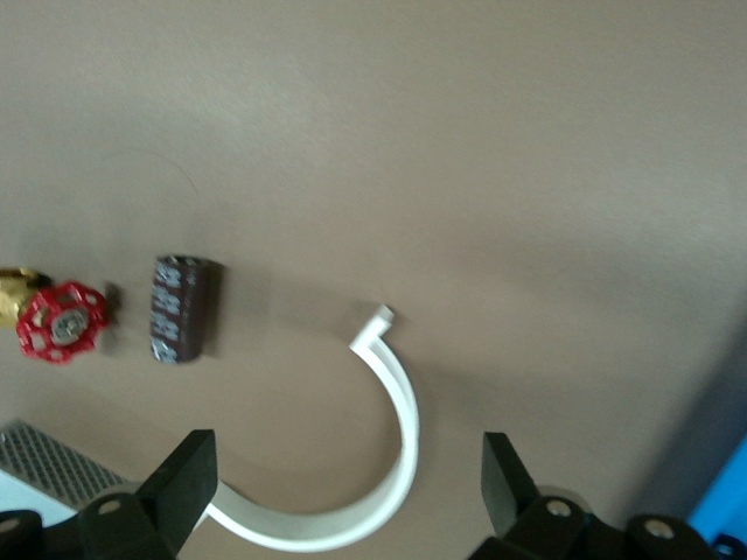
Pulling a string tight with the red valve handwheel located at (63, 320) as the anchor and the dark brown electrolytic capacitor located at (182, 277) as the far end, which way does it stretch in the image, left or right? right
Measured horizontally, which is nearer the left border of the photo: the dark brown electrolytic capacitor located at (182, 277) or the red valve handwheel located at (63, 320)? the red valve handwheel
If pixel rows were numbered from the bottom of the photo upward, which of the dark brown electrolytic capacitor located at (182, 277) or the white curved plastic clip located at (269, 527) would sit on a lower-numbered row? the white curved plastic clip
